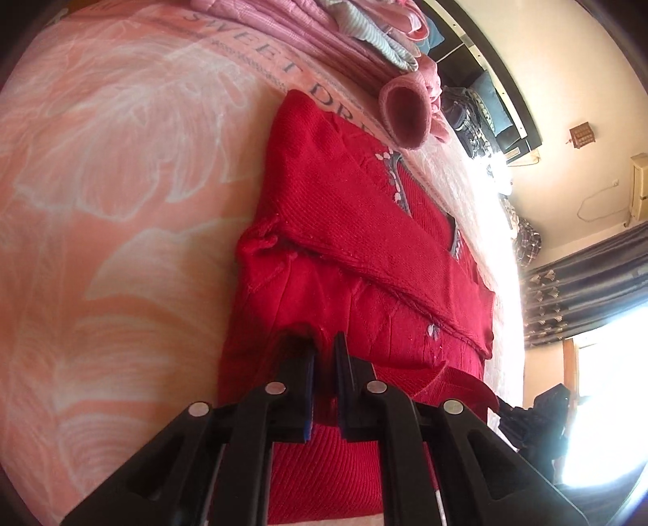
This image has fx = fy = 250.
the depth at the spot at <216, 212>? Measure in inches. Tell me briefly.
5in from the camera.

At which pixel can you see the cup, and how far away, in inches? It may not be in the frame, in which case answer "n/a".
n/a

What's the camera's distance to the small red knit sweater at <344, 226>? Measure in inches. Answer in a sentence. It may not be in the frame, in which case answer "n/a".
That's 7in.

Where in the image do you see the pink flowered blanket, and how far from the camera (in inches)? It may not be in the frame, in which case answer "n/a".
<121, 202>, 4in

